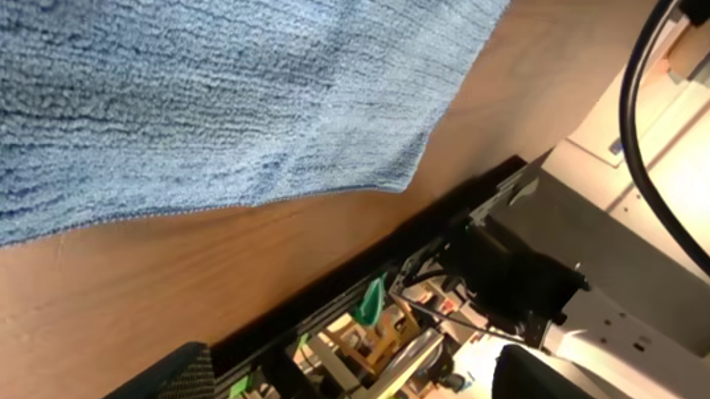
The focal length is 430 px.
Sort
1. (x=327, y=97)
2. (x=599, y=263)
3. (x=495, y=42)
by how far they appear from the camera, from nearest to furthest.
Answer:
(x=327, y=97) → (x=495, y=42) → (x=599, y=263)

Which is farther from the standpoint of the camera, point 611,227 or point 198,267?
point 611,227

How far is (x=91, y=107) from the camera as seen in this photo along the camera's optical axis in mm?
122

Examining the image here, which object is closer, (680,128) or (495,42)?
(495,42)

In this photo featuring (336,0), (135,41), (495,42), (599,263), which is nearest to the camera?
(135,41)

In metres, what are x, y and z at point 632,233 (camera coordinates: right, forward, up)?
(2.070, 3.199, -0.253)

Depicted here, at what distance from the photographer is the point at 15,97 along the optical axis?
0.106 metres

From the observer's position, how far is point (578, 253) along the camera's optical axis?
332.4 cm

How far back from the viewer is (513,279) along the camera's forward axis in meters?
0.438

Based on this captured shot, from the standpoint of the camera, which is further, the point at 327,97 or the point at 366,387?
the point at 366,387

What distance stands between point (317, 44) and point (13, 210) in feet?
0.395

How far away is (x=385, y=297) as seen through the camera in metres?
0.453

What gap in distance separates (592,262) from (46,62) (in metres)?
3.710

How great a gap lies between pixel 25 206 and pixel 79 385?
13.4 centimetres

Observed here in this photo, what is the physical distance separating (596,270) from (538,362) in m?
3.656

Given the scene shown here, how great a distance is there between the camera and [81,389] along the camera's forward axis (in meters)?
0.212

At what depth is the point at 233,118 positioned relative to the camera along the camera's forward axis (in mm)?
167

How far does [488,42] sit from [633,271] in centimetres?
350.9

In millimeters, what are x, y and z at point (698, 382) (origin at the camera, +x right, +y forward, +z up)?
(283, 349, -151)

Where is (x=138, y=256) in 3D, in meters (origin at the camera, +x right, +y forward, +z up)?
(-0.093, 0.182, -0.025)

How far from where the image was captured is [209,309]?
25.7 cm

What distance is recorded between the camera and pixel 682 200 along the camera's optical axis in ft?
10.261

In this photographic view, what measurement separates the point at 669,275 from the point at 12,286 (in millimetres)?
3774
